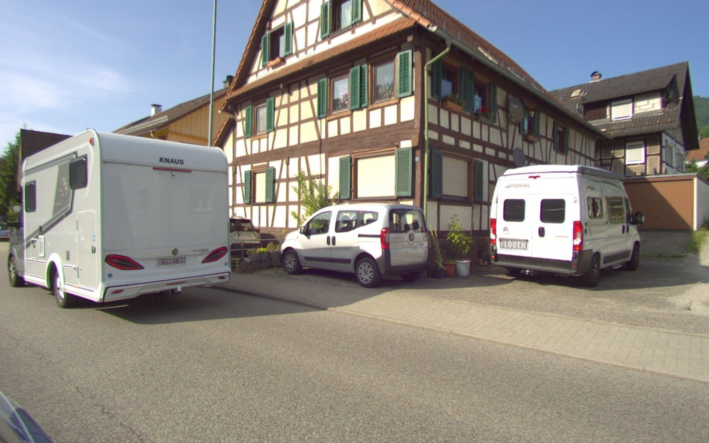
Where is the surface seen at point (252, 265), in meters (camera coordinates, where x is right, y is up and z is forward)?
(-1.63, -0.67, 6.45)

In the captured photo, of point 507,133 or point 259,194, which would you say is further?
point 507,133

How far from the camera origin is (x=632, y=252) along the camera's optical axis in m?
11.2

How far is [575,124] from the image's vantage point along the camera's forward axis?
1837 centimetres

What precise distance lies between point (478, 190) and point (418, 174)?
9.48 ft

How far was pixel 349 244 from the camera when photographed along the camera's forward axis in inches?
340

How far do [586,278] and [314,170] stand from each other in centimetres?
779

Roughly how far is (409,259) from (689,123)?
31.1 m

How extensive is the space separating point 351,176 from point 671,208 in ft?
51.0

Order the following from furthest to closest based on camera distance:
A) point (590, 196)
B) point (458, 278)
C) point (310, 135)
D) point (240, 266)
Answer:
1. point (310, 135)
2. point (458, 278)
3. point (590, 196)
4. point (240, 266)

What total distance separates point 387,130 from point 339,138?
1846mm

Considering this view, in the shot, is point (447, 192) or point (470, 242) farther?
point (447, 192)

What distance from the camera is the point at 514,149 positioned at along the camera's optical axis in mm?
13528

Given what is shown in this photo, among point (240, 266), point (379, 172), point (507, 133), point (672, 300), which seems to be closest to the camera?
point (240, 266)

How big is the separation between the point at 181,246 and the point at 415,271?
486cm

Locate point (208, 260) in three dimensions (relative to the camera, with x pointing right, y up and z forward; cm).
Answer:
(-211, -55, 585)

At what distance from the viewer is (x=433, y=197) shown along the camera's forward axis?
10.3 m

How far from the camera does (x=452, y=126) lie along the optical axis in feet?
37.0

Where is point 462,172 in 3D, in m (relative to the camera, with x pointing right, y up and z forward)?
(3.10, 1.36, 11.85)

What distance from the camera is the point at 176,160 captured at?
17.9 feet

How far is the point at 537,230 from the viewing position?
359 inches

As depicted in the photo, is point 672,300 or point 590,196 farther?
point 590,196

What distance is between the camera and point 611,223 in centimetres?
989
